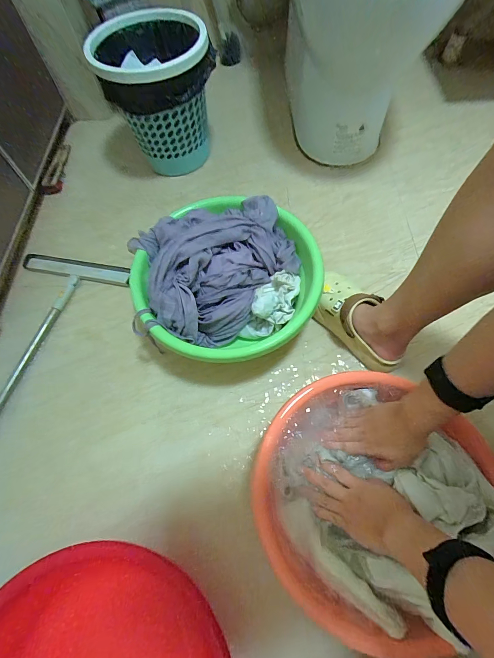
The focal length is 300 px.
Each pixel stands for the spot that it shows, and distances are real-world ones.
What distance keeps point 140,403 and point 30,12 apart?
980 millimetres

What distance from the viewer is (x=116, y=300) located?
0.721 meters

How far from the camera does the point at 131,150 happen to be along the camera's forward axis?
78.4cm

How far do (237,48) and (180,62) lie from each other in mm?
479

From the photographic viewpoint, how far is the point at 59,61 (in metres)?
0.868

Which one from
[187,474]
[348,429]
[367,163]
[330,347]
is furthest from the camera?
[367,163]

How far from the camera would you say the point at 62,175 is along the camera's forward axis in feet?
2.825

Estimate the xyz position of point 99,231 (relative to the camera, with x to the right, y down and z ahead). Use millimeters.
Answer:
(-387, -257, 801)

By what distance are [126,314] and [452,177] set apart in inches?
34.36

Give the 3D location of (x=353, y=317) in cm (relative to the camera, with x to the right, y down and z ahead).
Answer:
(20.0, -2.1, 57.2)

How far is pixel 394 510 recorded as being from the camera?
0.370 m

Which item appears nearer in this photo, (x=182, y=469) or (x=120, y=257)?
(x=182, y=469)

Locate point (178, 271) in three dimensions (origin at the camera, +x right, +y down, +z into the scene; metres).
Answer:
(-0.127, -0.108, 0.566)

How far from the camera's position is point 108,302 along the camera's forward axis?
0.721 meters

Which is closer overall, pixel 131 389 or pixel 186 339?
pixel 186 339

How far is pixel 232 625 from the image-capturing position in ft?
1.553

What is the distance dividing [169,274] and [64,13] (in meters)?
0.756

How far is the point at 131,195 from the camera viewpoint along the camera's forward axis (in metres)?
0.824

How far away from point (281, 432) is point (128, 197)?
0.723 m

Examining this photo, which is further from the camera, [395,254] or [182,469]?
[395,254]

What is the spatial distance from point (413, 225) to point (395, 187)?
5.14 inches

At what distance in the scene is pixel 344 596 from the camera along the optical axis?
387 mm

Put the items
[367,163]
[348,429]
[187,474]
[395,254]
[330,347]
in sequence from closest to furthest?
[348,429]
[187,474]
[330,347]
[395,254]
[367,163]
